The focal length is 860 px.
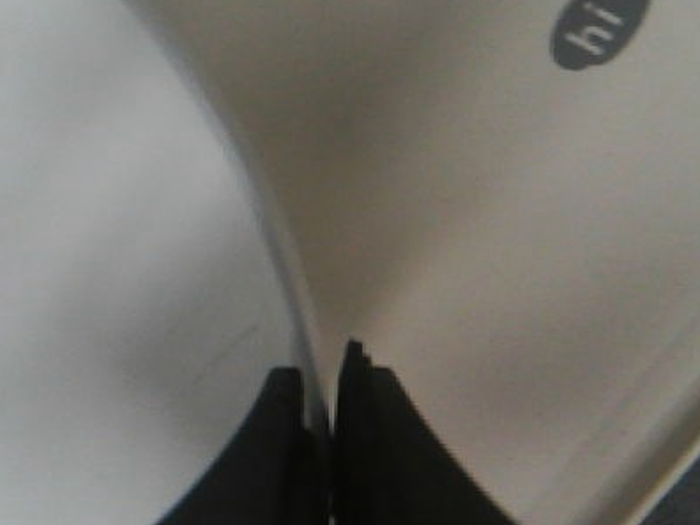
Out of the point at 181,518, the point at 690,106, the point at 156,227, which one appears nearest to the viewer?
the point at 181,518

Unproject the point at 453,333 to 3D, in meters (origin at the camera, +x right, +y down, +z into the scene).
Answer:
(0.026, 0.018, 0.222)

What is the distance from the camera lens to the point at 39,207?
15.8 centimetres

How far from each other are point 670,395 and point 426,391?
0.060 meters

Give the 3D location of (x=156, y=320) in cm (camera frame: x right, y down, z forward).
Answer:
(-3.5, 1.1, 15.6)

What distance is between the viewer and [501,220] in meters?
0.221

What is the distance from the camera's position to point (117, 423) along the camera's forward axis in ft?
0.527

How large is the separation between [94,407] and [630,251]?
0.438 ft

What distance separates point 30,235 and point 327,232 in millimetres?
84

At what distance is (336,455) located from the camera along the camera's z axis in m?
0.118

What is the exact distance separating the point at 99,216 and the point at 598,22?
0.135 metres

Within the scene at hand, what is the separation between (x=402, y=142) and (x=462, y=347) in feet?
0.180

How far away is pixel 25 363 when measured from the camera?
0.164m

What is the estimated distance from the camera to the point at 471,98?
0.727 ft

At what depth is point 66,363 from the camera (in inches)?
6.37

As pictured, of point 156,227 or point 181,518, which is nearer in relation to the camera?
point 181,518

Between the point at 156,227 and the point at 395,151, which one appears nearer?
the point at 156,227

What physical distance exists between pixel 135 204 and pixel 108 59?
0.026m

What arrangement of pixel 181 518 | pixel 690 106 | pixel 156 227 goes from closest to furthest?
1. pixel 181 518
2. pixel 156 227
3. pixel 690 106

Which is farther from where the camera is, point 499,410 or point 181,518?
point 499,410

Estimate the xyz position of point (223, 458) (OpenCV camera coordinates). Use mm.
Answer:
(-14, 21, 95)

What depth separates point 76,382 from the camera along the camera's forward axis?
162 mm

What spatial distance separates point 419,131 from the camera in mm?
223
